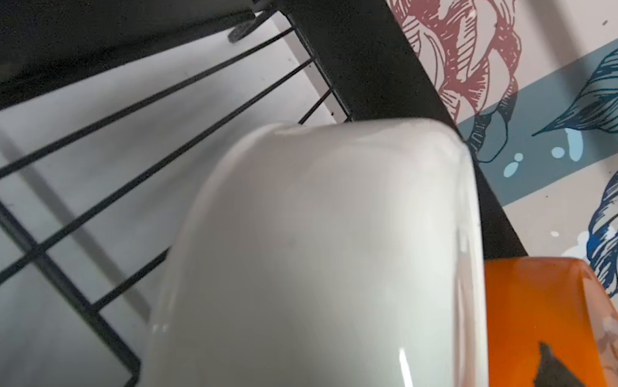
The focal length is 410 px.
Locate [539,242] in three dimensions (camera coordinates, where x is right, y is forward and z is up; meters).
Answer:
(0.218, 0.369, -0.043)

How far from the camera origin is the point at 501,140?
338 millimetres

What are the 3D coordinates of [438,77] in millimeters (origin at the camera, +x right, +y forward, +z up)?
(112, 334, 94)

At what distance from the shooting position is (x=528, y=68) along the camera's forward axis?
30.1 centimetres

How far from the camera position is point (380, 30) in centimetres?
18.0

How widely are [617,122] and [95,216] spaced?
0.351 metres

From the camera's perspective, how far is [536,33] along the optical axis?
0.940 ft

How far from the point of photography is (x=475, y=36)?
306 mm

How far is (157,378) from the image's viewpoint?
0.251 feet

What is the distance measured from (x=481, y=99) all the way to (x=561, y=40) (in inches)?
2.91

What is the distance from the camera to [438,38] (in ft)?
1.044

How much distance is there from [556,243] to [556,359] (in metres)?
0.328

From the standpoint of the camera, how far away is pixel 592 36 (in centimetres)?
27.1

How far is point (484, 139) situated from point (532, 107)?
0.154 ft

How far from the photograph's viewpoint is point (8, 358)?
118mm

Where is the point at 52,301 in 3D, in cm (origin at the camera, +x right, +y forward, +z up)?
(-6.8, 12.7, -2.6)

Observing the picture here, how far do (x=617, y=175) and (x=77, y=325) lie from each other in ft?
1.224
